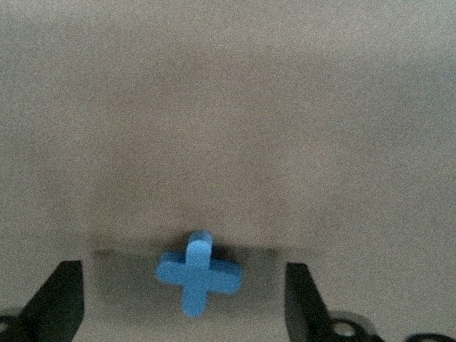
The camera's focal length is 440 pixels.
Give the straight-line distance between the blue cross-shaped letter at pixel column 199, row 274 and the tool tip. 1.9 centimetres
